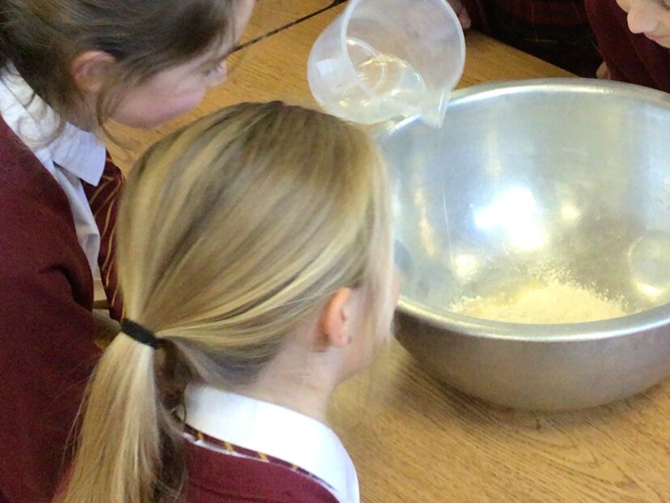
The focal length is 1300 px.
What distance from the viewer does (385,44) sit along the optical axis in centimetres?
129

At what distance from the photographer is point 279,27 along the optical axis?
5.38 ft

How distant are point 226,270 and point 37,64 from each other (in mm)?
286

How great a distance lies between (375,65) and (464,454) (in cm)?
42

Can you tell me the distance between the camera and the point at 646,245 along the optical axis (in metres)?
1.19

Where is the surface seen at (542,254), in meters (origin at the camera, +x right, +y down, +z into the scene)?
(0.20, 0.00, 1.23)

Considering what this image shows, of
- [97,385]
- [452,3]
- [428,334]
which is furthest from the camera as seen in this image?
[452,3]

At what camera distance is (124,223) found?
2.73ft

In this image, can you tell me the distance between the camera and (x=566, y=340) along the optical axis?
925 mm

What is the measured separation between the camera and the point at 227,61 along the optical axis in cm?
137

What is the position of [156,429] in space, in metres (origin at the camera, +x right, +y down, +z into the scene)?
(-0.11, 0.11, 0.81)

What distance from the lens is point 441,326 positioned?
0.96m

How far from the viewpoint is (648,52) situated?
1.40 metres

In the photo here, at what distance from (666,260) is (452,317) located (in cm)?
30

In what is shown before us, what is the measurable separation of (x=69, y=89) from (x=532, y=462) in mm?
457

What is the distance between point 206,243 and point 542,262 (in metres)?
0.51

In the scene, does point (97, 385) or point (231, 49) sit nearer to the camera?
point (97, 385)

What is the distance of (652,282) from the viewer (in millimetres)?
1168

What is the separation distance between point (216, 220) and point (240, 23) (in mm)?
301

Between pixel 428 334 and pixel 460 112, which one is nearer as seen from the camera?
pixel 428 334

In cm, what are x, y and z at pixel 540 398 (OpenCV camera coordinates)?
(16, 11, 101)

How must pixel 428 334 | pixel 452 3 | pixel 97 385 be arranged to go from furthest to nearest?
pixel 452 3 > pixel 428 334 > pixel 97 385

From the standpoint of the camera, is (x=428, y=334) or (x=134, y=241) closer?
(x=134, y=241)
